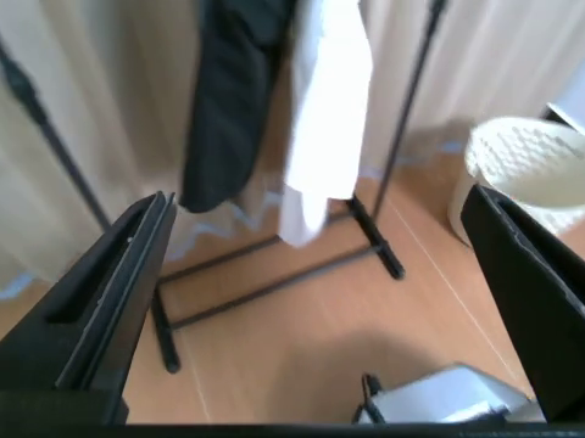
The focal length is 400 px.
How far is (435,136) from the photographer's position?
1.33 m

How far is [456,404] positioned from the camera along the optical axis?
849 millimetres

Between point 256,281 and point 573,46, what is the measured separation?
4.110 feet

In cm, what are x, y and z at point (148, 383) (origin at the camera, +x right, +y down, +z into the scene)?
(-40.1, 45.9, 108.9)

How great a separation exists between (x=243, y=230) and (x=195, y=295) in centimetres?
27.3

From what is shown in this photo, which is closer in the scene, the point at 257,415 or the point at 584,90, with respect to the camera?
the point at 257,415

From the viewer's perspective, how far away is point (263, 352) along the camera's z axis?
3.734 feet

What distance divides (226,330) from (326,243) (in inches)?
16.71

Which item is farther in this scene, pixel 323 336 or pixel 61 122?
pixel 323 336

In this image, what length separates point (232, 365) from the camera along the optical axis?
1116 millimetres

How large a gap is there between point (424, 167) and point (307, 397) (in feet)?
3.06

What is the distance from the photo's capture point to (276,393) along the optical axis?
1.07m

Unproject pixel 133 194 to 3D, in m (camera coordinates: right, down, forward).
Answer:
(-0.425, -0.067, 1.052)

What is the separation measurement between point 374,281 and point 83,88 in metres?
0.95

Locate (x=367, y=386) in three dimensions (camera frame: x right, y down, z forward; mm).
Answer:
(194, 435, 1024)

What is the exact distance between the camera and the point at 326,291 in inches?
49.25

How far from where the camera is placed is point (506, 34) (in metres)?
1.08

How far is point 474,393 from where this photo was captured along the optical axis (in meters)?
0.85

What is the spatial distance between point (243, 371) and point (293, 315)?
218mm

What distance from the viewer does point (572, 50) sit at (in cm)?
126.6
